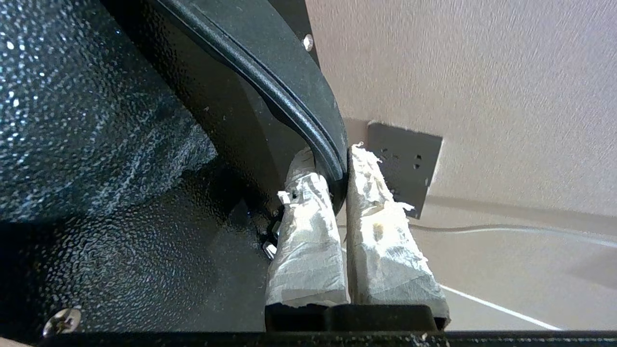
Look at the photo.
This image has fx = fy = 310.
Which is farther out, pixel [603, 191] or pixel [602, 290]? pixel [602, 290]
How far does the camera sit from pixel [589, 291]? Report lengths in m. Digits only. 0.460
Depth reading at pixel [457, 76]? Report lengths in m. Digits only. 0.308
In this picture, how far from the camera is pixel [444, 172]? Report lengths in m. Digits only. 0.410
